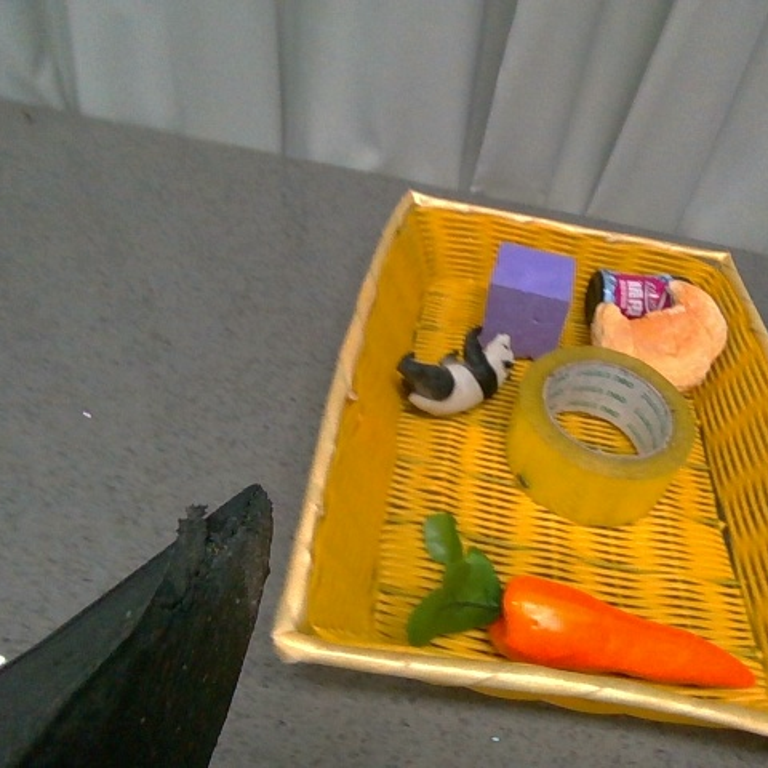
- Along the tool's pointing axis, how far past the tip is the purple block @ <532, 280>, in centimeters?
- Roughly 34.8 cm.
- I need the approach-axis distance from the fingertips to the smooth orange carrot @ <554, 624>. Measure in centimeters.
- Approximately 13.0 cm.
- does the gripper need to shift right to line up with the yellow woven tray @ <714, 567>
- yes
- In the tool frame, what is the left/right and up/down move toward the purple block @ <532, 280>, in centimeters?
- You'd move 3.2 cm right and 8.8 cm down.
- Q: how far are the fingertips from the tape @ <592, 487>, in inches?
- It's 10.5 in.
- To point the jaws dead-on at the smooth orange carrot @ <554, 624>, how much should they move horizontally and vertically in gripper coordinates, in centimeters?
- You'd move 2.9 cm right and 18.0 cm down.
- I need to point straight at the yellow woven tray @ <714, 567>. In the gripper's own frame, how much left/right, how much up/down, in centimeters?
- Go 13.6 cm right and 21.5 cm down.
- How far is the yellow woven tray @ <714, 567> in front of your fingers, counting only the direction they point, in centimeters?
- Looks like 20.1 cm.
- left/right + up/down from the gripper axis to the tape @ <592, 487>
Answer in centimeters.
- It's 5.8 cm right and 15.9 cm down.
